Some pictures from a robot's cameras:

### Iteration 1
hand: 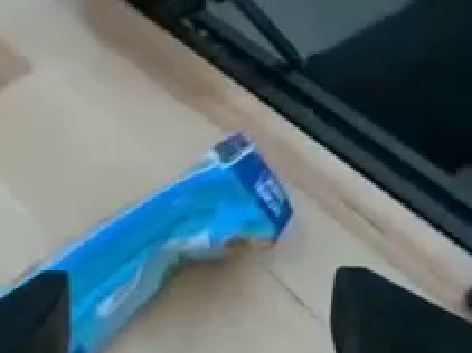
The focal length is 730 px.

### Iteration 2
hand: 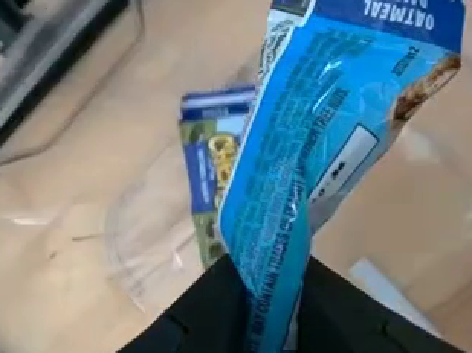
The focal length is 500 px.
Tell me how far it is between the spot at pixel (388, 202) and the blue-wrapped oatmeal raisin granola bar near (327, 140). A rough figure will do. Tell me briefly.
Just about 14cm.

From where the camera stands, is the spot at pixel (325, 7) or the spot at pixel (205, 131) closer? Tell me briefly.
The spot at pixel (325, 7), by the look of it.

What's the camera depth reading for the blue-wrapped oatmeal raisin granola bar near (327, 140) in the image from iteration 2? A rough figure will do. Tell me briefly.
I'd estimate 8cm.

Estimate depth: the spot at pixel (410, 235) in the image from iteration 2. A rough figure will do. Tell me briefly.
Roughly 21cm.

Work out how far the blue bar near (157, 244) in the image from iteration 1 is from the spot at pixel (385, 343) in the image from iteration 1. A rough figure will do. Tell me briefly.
They're about 14cm apart.

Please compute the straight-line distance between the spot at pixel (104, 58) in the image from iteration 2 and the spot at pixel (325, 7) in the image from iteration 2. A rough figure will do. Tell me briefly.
Straight line: 19cm.

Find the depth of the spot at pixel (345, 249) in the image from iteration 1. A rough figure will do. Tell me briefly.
Approximately 25cm.

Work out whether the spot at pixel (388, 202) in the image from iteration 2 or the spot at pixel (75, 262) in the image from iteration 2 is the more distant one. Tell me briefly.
I think the spot at pixel (75, 262) in the image from iteration 2.

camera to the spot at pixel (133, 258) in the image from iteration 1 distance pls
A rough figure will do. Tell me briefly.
It's about 22cm away.

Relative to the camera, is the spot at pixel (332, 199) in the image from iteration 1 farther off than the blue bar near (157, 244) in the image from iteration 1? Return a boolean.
true

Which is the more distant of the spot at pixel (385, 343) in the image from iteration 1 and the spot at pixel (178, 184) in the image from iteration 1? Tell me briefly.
The spot at pixel (178, 184) in the image from iteration 1, I'd say.

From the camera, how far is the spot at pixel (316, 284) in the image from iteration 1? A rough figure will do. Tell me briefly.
24cm.

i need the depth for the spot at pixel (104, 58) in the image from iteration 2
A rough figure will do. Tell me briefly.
It's 25cm away.

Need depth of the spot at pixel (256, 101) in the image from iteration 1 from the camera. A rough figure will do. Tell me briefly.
Looks like 29cm.

